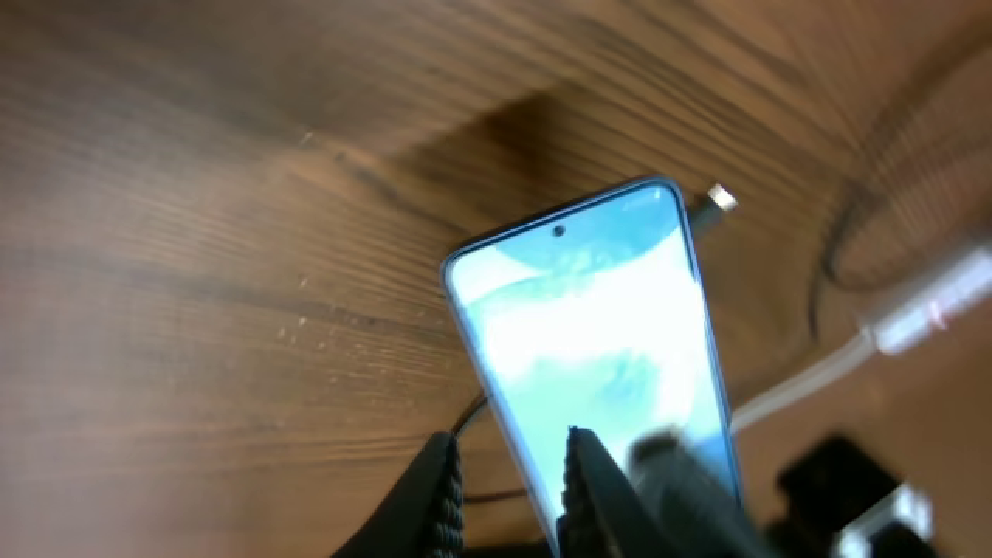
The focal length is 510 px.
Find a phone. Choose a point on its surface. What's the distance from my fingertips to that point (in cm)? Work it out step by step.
Where the fingertips would meet: at (492, 458), depth ≈ 9.5 cm
Phone: at (577, 296), depth ≈ 15.7 cm
Forward = object depth − fingertip depth = 15.7 − 9.5 = 6.2 cm
Right of the fingertips ≈ 2.6 cm
Down from the fingertips ≈ -2.9 cm
Distance = √(forward² + right² + down²) = √(6.2² + 2.6² + (-2.9)²) = 7.3 cm
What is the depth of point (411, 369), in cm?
27.1
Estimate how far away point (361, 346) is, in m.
0.24
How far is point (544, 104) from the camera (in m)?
0.18
